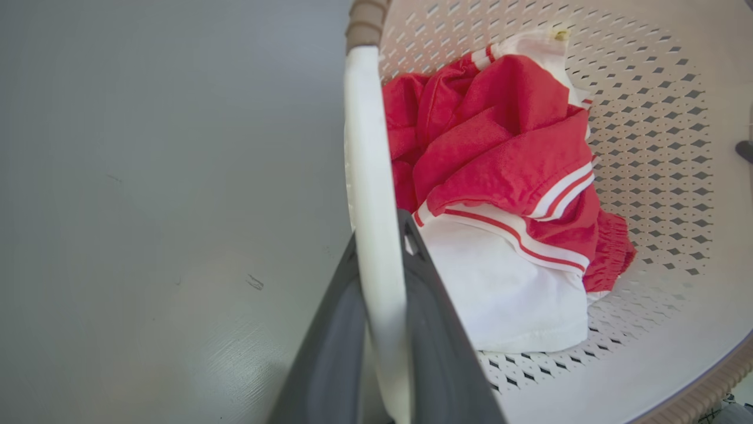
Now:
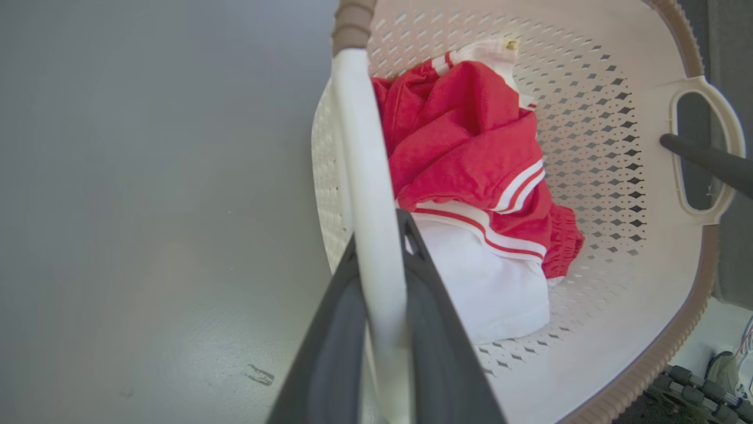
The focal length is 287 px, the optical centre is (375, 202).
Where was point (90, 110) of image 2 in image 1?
[164, 98]
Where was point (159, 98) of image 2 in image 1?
[206, 91]
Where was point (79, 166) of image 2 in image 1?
[156, 132]
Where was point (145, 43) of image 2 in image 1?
[198, 57]
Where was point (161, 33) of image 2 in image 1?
[208, 50]
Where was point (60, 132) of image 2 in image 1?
[146, 110]
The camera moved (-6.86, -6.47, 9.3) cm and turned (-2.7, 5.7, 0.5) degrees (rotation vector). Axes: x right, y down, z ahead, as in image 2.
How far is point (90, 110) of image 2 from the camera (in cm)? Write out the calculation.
Same point in image 1: (164, 98)
Lens distortion: too large to triangulate
Estimated depth: about 18.7 cm
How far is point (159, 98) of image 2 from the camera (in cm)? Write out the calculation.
Same point in image 1: (206, 91)
Lens distortion: small
With the camera's turn undone = (206, 91) rotated by (2.7, -5.7, -0.5) degrees = (160, 69)
Disparity in y = 69 - 98 = -29 px
Pixels from centre = 69 - 202 = -133 px
Depth = (focal length * move down - pixels from centre * move ahead) / disparity = (287 * (-6.47) - (-133) * 9.3) / (-29) = (-1856.89 - (-1236.9)) / (-29) = -619.99 / (-29) = 21.4 cm
